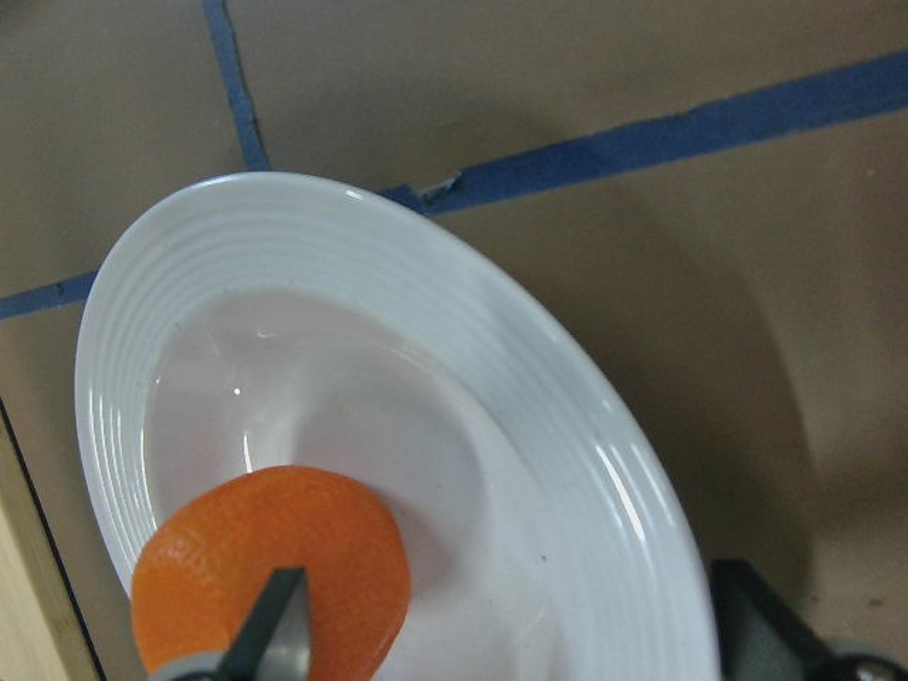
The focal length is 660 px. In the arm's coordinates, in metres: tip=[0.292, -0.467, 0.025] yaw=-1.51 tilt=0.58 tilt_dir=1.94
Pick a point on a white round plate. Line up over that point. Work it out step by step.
White round plate: at (278, 318)
Spot straight below the gripper: (541, 542)
Offset right in the image ~ -0.075 m
Offset up in the image ~ 0.058 m
Image right, in the arm's axes = (cos(yaw), sin(yaw)) = (cos(-1.51), sin(-1.51)) = (0.061, -0.998)
Image up, in the arm's axes = (-sin(yaw), cos(yaw)) = (0.998, 0.061)
Move = offset right * image right + offset up * image up = -0.075 * (0.061, -0.998) + 0.058 * (0.998, 0.061) = (0.053, 0.078) m
New position = tip + move = (0.292, -0.467) + (0.053, 0.078) = (0.345, -0.389) m
Distance to move = sqrt(0.053**2 + 0.078**2) = 0.094 m
Lined up already (within 0.02 m)? 0.094 >= 0.02, so no
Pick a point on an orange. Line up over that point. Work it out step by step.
Orange: at (206, 563)
Spot straight below the gripper: (541, 542)
Offset right in the image ~ -0.064 m
Offset up in the image ~ 0.005 m (measured in the arm's xy plane; from this camera angle, the point appears below the landing spot)
Image right, in the arm's axes = (cos(yaw), sin(yaw)) = (cos(-1.51), sin(-1.51)) = (0.061, -0.998)
Image up, in the arm's axes = (-sin(yaw), cos(yaw)) = (0.998, 0.061)
Move = offset right * image right + offset up * image up = -0.064 * (0.061, -0.998) + 0.005 * (0.998, 0.061) = (0.001, 0.064) m
New position = tip + move = (0.292, -0.467) + (0.001, 0.064) = (0.293, -0.403) m
Distance to move = sqrt(0.001**2 + 0.064**2) = 0.064 m
Lined up already (within 0.02 m)? 0.064 >= 0.02, so no
